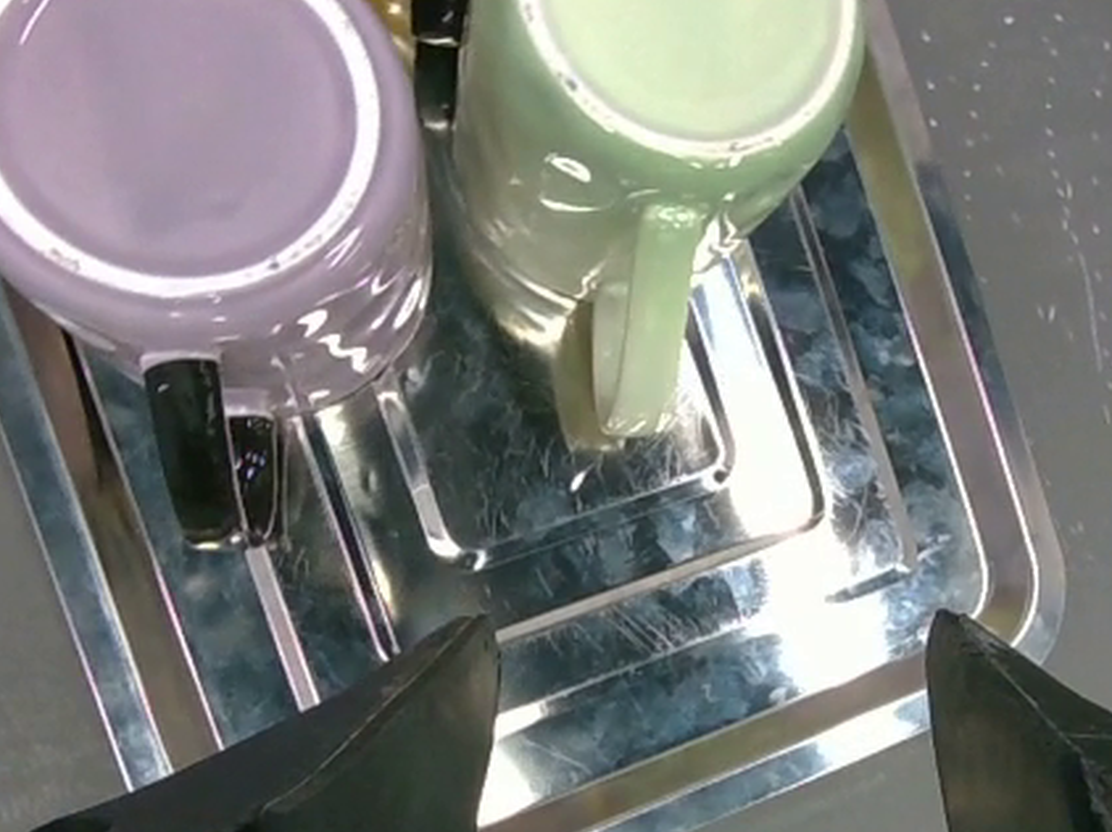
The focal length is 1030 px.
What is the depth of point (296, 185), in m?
0.186
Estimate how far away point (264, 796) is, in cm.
8.4
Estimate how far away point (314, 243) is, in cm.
18.6
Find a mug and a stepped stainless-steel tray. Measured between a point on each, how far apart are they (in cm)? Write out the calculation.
Mug: at (169, 101), depth ≈ 18.2 cm
Stepped stainless-steel tray: at (715, 593), depth ≈ 29.2 cm
Gap in the image plane ≈ 13.8 cm
Depth gap = 29.2 - 18.2 = 11.0 cm
Straight-line distance = √(gap in the image plane² + depth gap²) = √(13.8² + 11.0²) = 17.6 cm
